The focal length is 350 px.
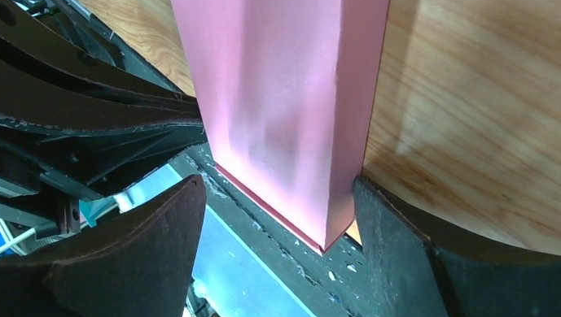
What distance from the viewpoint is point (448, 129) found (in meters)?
0.10

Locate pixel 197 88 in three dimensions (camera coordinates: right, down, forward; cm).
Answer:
(-3.8, -3.2, 15.7)

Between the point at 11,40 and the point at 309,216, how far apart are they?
0.415ft

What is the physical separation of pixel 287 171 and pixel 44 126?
0.09 metres

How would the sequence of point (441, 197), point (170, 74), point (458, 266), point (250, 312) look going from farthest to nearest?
point (250, 312) → point (170, 74) → point (441, 197) → point (458, 266)

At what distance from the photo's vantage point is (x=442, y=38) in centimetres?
9.0

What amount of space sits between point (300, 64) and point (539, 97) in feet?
0.20

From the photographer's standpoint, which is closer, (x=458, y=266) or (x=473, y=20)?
(x=458, y=266)

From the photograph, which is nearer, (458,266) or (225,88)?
(458,266)

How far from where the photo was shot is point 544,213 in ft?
0.32

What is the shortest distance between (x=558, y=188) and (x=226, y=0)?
0.11m

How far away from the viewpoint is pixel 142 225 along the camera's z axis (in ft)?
0.30

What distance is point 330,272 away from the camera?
0.21 meters

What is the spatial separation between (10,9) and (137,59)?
0.499ft

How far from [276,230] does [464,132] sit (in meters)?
0.16

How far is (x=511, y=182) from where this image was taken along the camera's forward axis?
0.10 m

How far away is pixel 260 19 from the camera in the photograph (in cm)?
10.3

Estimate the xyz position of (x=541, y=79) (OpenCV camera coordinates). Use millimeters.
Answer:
(60, -18, 79)

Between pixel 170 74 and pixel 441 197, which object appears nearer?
pixel 441 197

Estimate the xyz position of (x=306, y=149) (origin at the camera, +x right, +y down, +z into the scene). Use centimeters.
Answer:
(0.9, -0.3, 12.3)

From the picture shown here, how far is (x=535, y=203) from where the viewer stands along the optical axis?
3.80 inches

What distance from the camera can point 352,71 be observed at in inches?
3.92

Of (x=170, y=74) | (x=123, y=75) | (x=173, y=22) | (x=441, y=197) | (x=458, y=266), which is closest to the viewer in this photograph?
(x=458, y=266)
